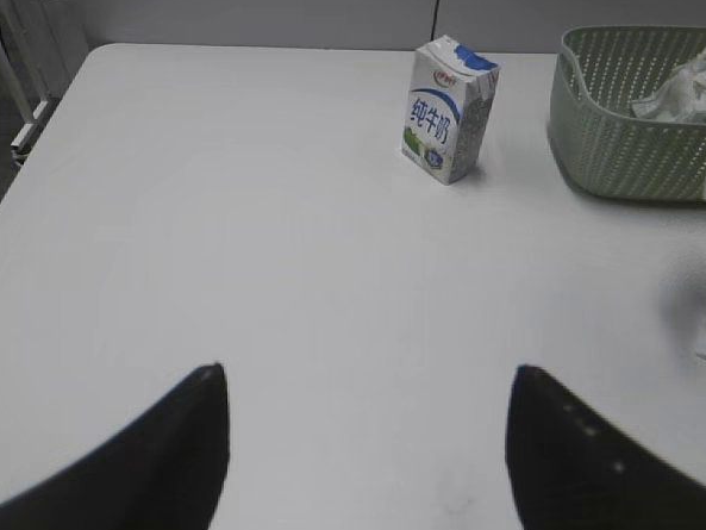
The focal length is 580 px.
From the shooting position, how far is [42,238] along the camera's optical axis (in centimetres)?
46.9

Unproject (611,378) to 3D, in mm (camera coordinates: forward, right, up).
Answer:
(401, 176, -77)

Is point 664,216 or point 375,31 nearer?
point 664,216

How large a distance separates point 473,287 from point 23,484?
0.321 metres

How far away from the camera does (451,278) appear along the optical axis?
0.456 metres

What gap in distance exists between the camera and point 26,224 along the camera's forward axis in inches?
18.88

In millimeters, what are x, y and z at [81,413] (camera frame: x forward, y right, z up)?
(372, -170, -93)

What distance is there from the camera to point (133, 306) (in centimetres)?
42.8

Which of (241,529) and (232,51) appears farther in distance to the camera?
(232,51)

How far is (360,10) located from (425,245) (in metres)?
0.318

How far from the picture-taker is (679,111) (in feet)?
1.729

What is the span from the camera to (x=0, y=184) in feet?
5.148

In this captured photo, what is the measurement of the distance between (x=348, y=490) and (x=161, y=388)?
13.8cm

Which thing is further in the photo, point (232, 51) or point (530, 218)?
point (232, 51)

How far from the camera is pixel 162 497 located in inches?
3.34

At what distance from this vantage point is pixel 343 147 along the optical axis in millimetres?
560

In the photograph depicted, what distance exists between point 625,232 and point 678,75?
0.507 feet

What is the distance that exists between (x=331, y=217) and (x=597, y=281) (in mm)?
219

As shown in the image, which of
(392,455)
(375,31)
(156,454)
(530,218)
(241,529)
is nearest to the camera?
(156,454)

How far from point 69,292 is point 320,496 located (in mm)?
239

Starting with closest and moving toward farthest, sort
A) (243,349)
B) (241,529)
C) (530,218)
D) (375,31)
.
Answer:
1. (241,529)
2. (243,349)
3. (530,218)
4. (375,31)

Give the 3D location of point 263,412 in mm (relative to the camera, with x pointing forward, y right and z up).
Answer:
(376, -57, -94)

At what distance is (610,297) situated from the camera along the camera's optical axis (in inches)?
17.64
